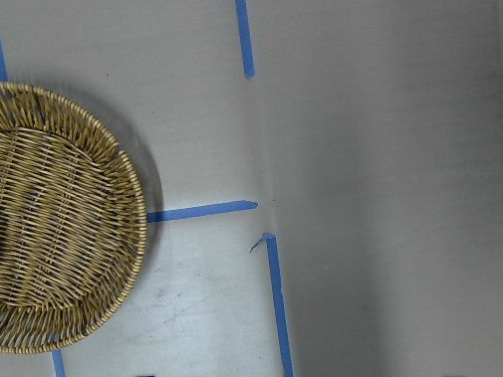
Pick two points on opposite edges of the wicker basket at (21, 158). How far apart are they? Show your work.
Physical size: about 24.6 cm
Opposite edges: (37, 89), (37, 352)
Size in the image = 352 - 89 = 263 px
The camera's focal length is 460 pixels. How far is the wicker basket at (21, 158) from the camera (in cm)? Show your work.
Distance from the camera = focal length * physical size / size in the image = 460 * 24.6 / 263 = 43.0 cm
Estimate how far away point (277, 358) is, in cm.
47.5
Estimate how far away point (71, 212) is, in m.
0.456
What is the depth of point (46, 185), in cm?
45.4
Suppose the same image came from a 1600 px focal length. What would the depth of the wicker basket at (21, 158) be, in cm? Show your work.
Distance from the camera = focal length * physical size / size in the image = 1600 * 24.6 / 263 = 149.7 cm
